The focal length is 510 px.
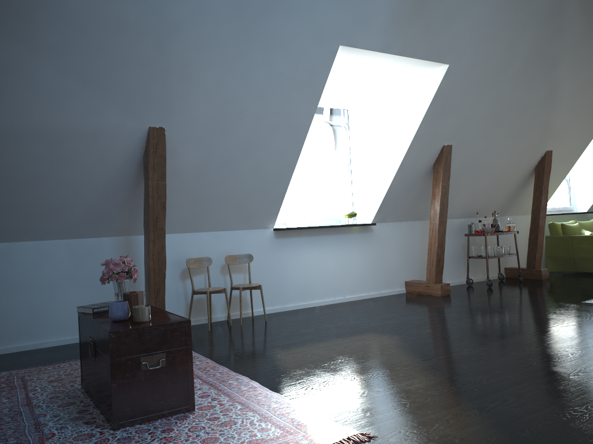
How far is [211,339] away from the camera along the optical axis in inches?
178

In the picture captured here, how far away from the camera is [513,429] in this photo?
2.30 meters

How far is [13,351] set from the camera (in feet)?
14.5

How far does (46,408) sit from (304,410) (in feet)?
4.87

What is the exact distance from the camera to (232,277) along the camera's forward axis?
555 cm

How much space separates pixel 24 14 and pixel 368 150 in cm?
421

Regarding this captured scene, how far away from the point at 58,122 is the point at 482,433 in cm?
359

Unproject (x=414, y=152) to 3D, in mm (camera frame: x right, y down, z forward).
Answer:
(1396, -820, 6085)

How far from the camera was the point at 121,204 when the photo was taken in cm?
471

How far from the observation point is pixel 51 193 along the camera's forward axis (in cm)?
433

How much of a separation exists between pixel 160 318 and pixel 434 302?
3.89 metres

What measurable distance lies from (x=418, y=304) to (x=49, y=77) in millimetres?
4316

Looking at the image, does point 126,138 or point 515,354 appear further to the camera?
point 126,138

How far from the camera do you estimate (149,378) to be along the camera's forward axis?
263 cm

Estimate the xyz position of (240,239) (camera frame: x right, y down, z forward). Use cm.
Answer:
(-61, 19, 562)

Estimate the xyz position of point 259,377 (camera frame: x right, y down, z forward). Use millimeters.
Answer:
(-236, 1002, 3296)

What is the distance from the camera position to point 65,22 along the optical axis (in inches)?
140

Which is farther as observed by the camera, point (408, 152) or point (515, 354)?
point (408, 152)

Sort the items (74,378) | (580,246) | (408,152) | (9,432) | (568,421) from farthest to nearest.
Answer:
(580,246) > (408,152) > (74,378) > (9,432) > (568,421)

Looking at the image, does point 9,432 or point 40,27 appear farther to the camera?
point 40,27

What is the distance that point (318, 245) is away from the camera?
616 cm

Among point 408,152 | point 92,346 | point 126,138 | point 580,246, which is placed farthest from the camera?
point 580,246

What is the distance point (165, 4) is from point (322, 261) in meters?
3.42
